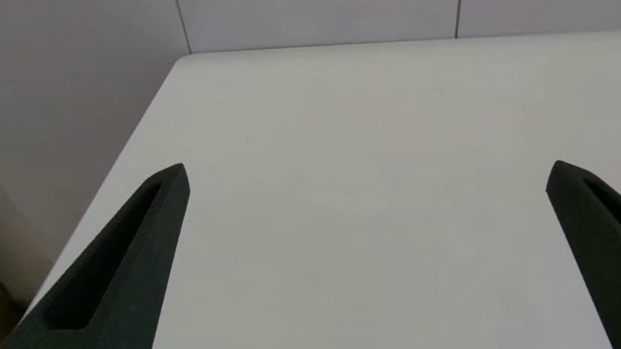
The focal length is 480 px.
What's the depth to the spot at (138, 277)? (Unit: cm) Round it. 9 centimeters.
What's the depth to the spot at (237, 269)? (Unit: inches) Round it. Looks like 15 inches.
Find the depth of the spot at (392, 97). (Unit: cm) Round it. 58 centimeters, roughly.
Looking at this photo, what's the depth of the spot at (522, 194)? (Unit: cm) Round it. 42 centimeters.
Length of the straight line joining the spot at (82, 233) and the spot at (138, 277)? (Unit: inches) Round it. About 15 inches.
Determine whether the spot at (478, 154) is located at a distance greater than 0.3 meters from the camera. yes
